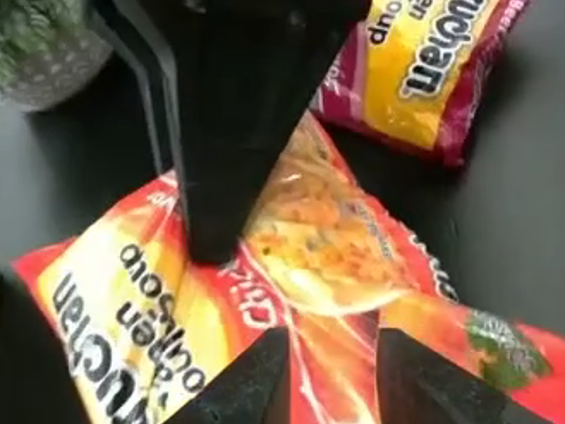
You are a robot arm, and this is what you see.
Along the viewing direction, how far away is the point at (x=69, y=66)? 30.3 centimetres
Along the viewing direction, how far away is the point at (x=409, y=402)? 8.2 centimetres
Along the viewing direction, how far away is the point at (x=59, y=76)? 30.4 centimetres
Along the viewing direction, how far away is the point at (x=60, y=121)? 33.3 centimetres
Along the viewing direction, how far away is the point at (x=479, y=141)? 22.9 centimetres
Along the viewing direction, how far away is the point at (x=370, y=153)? 24.5 centimetres
